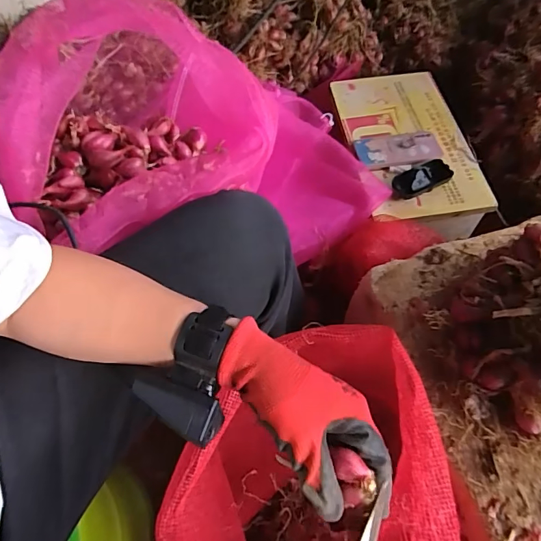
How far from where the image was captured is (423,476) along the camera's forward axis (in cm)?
38.0

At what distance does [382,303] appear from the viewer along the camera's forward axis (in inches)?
22.78

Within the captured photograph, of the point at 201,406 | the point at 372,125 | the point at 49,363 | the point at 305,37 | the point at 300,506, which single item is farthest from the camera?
the point at 305,37

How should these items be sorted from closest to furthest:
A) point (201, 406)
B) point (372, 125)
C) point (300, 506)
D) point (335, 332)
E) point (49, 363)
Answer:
point (201, 406) < point (49, 363) < point (335, 332) < point (300, 506) < point (372, 125)

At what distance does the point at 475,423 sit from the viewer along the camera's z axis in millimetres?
478

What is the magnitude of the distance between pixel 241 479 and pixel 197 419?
1.090ft

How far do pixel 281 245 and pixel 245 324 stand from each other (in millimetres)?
120

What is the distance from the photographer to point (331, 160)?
829 millimetres

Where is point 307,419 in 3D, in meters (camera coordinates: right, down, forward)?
(0.026, 0.104, 0.301)

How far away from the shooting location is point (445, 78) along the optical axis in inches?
43.54

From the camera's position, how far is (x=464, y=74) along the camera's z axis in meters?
1.07

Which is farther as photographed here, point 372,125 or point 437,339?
point 372,125

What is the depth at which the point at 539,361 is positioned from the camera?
0.44 m

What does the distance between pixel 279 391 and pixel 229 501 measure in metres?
0.30

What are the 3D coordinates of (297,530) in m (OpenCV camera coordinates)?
(0.036, 0.343, 0.565)

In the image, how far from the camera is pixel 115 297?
1.047 feet

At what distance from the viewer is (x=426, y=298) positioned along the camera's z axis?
56.4cm

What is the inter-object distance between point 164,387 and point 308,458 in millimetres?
116

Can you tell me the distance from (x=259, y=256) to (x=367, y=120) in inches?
25.62

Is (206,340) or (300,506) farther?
(300,506)

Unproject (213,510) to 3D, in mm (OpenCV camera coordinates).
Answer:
(-66, 279, 499)

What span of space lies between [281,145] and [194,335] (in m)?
0.62

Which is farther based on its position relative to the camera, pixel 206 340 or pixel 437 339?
pixel 437 339
